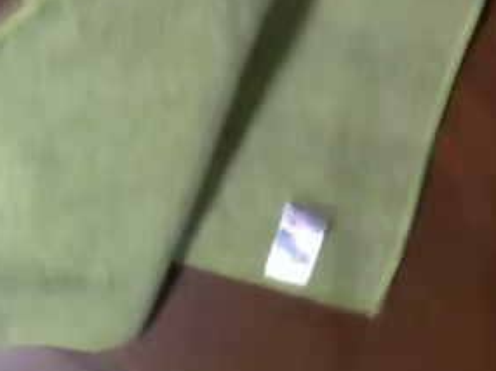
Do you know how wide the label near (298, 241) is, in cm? Approximately 2.1 cm
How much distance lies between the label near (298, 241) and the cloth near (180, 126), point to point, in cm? Approximately 7.7 cm
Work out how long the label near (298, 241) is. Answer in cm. Approximately 3.7 cm
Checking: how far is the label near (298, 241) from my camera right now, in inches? Approximately 10.4 in
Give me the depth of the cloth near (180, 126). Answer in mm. Approximately 261 mm
